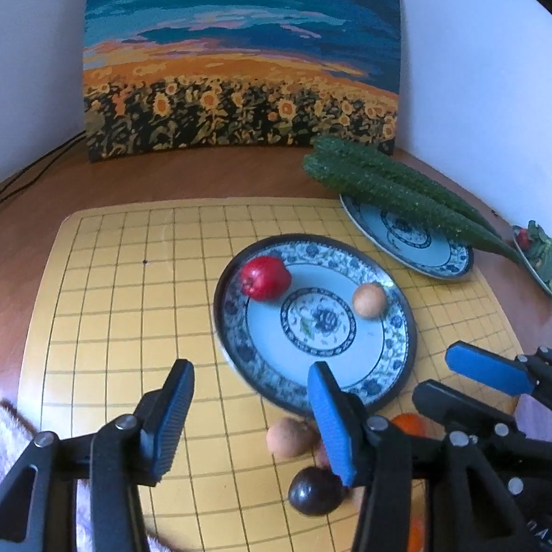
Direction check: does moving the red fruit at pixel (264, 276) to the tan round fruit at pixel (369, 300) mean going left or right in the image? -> right
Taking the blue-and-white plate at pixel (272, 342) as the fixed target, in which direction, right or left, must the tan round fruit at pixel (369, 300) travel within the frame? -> left
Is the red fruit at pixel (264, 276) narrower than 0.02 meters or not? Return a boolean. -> false
